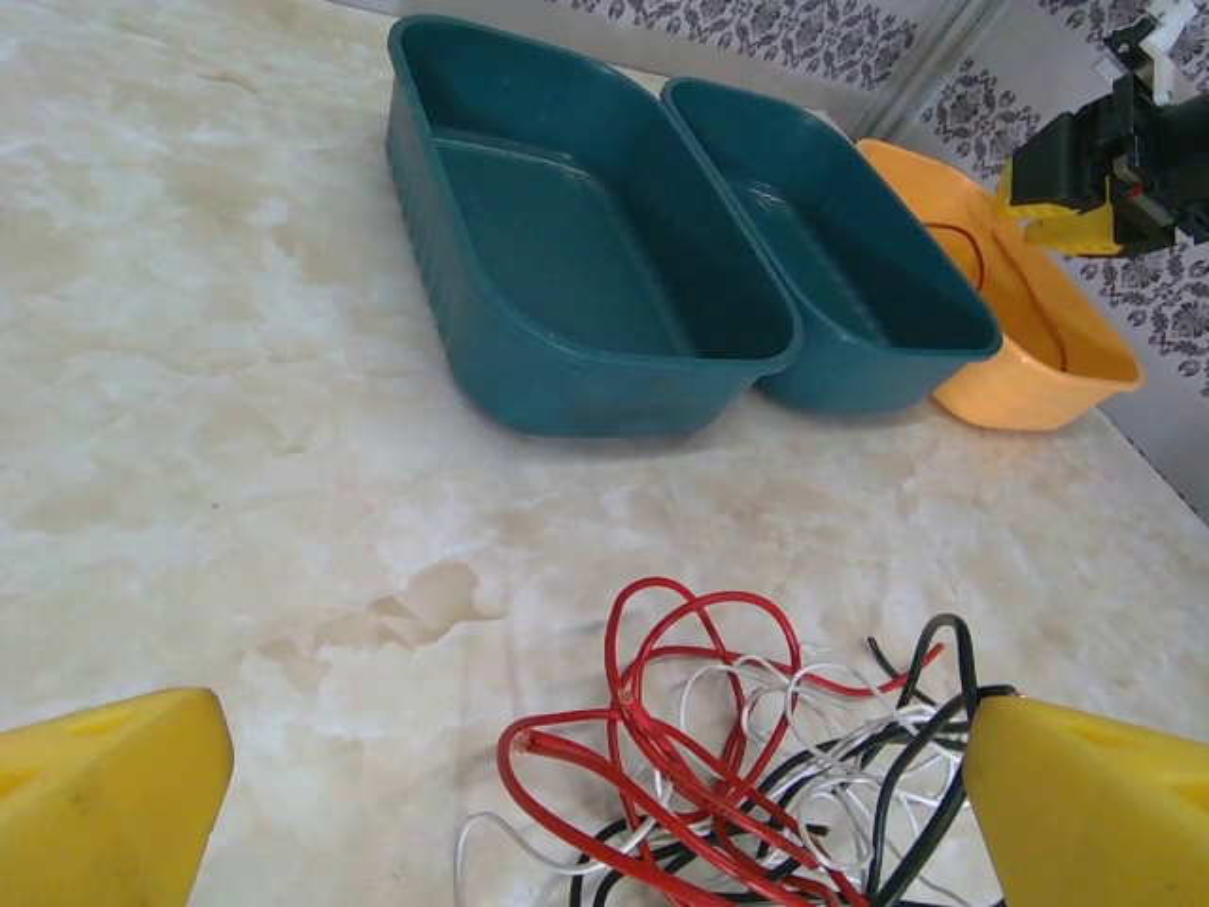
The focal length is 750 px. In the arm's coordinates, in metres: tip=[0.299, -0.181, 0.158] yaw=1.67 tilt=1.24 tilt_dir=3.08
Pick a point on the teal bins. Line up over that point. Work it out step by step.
Teal bins: at (569, 248)
Spot straight below the gripper: below the picture
Gap right in the picture ≈ 0.041 m
Gap up in the picture ≈ 0.327 m
Picture right, in the arm's axes = (cos(yaw), sin(yaw)) = (cos(1.67), sin(1.67)) = (-0.099, 0.995)
Picture up, in the arm's axes = (-sin(yaw), cos(yaw)) = (-0.995, -0.099)
Move = gap right × picture right + gap up × picture up = 0.041 × (-0.099, 0.995) + 0.327 × (-0.995, -0.099) = (-0.329, 0.008) m
Goal = tip + move = (0.299, -0.181) + (-0.329, 0.008) = (-0.030, -0.173) m
Length of the move = √((-0.329)² + 0.008²) = 0.329 m
Already lined up (within 0.02 m)? 0.329 ≥ 0.02, so no
